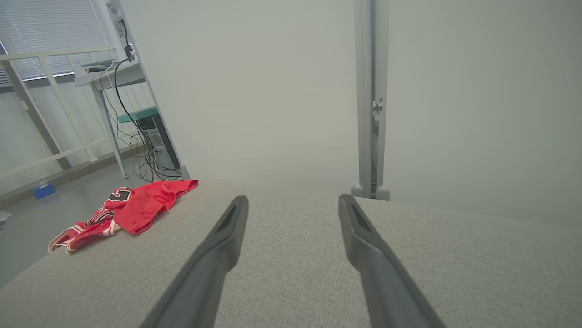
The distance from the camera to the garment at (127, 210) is 43.1 cm.
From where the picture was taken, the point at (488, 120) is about 47.0 cm away.
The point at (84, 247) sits 40.9 cm from the camera.
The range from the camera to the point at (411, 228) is 32.3 cm.
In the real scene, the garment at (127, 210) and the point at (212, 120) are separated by 54.9 cm, point to point.
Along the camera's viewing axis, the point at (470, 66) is 44.7 cm out.
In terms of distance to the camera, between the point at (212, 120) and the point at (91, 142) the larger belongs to the point at (91, 142).
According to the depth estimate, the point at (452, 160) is 54.1 cm from the camera.
